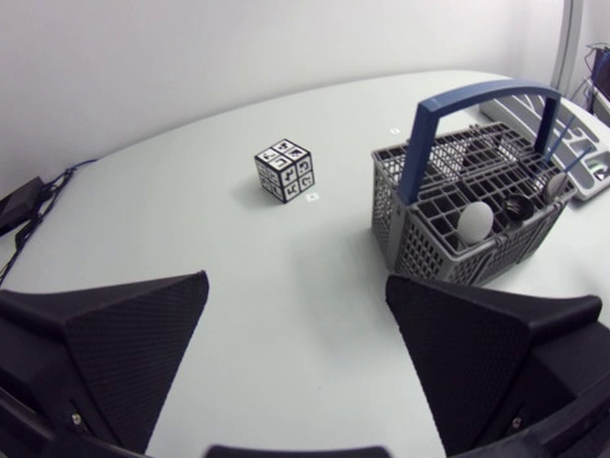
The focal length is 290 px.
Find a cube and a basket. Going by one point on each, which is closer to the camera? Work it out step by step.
Cube: at (287, 171), depth ≈ 39.5 cm
Basket: at (421, 239), depth ≈ 23.3 cm
Comparison: 23.3 < 39.5
Closer: basket
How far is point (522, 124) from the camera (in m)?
0.416
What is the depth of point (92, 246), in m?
0.421
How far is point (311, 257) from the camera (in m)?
0.355
